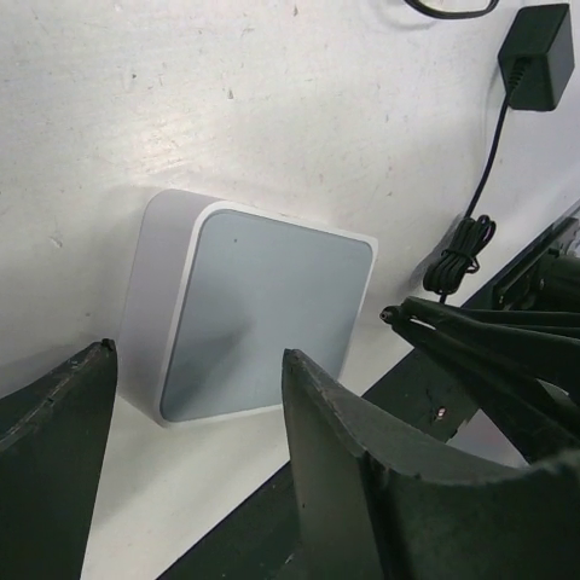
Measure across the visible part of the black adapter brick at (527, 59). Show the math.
Actual size ≈ 4.4 cm
Opposite edges: (499, 62), (573, 55)
Apparent size = sqrt((573 - 499)^2 + (62 - 55)^2) = 74 px
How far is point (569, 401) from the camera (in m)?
0.174
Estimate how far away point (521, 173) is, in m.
0.376
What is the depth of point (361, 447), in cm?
7.7
